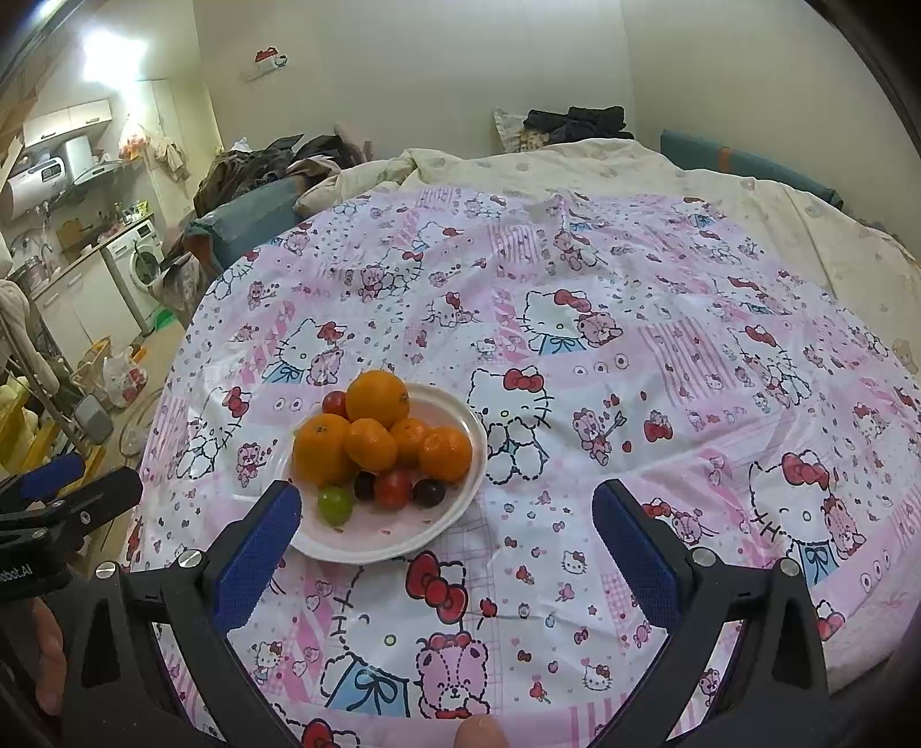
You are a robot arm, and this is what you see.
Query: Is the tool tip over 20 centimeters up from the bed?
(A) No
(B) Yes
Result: (A)
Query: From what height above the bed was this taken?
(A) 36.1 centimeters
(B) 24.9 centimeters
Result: (B)
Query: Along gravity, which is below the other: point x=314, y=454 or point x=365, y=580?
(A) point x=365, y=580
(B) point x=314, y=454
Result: (A)
